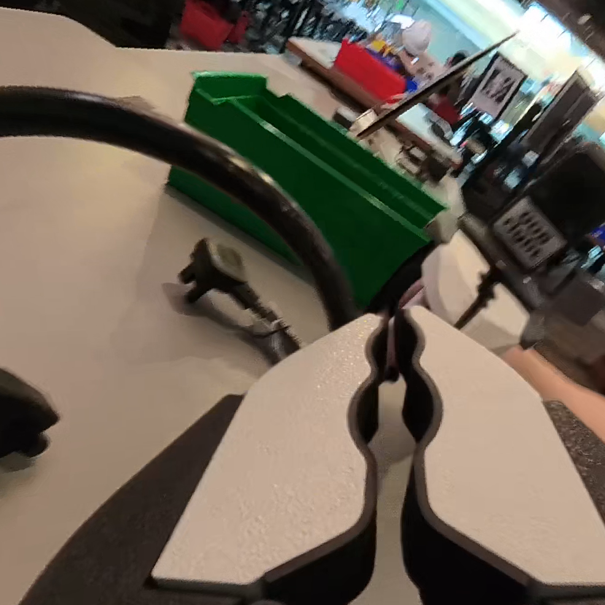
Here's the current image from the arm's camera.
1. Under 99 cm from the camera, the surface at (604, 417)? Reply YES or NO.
YES
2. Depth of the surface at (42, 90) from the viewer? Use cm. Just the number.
11.0
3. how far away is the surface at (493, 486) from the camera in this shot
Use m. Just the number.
0.070
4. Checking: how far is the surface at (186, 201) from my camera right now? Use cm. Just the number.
50.9
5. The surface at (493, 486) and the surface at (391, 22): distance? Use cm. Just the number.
580.2
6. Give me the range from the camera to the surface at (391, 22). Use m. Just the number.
5.096
